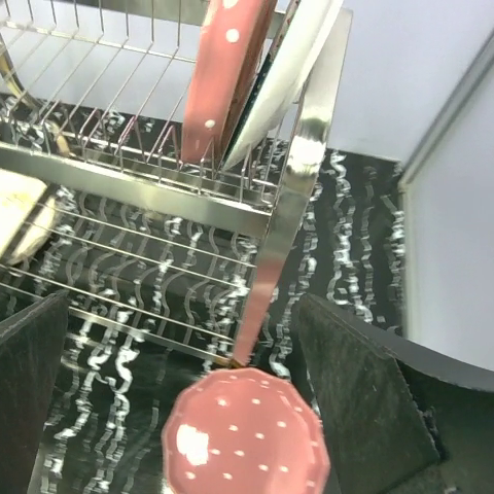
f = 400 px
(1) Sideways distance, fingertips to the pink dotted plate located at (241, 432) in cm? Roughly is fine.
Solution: Roughly 7 cm to the right for the pink dotted plate located at (241, 432).
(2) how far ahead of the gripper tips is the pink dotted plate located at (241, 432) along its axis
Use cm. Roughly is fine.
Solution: Close to 7 cm.
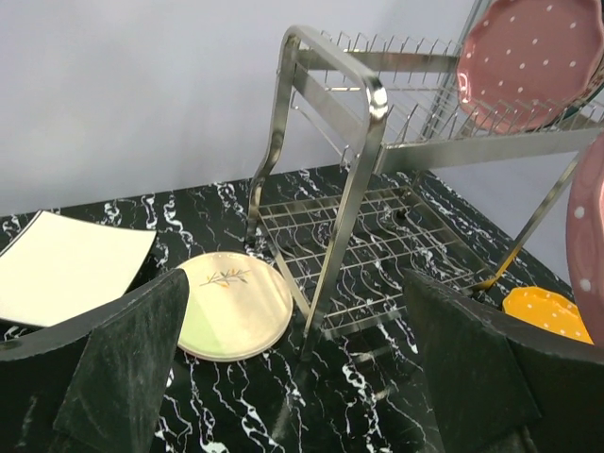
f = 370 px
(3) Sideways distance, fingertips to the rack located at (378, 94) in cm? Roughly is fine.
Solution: Roughly 6 cm to the right for the rack.
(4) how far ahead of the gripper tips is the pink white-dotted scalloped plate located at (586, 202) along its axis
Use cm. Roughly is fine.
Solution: Close to 6 cm.
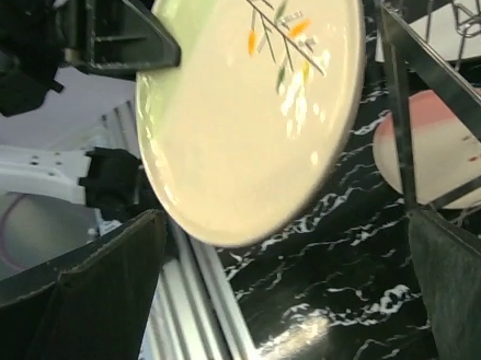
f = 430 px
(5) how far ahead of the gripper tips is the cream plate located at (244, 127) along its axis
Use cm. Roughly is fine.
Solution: Close to 10 cm.
